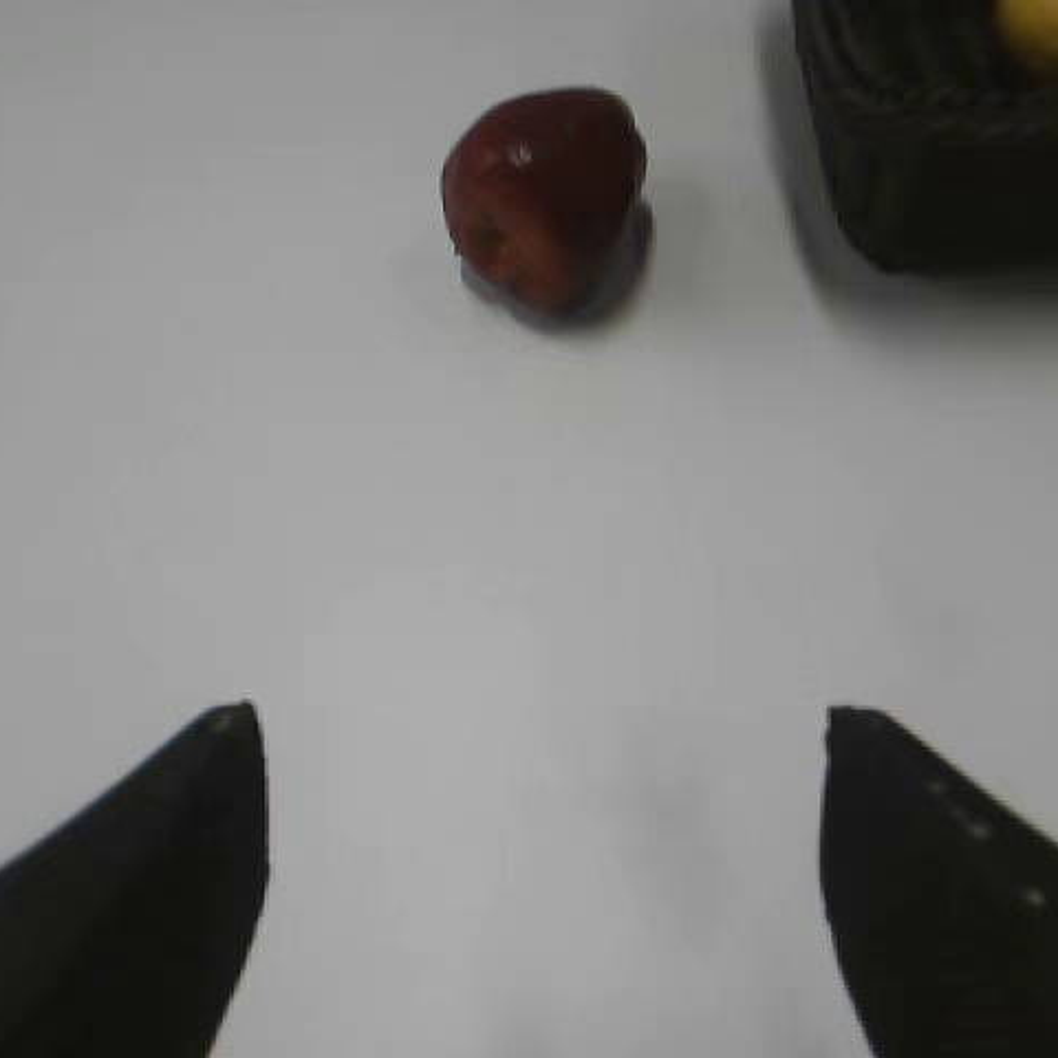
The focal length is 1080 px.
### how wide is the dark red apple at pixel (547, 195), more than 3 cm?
Yes.

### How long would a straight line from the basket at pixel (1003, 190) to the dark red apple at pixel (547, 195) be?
That's roughly 15.3 cm.

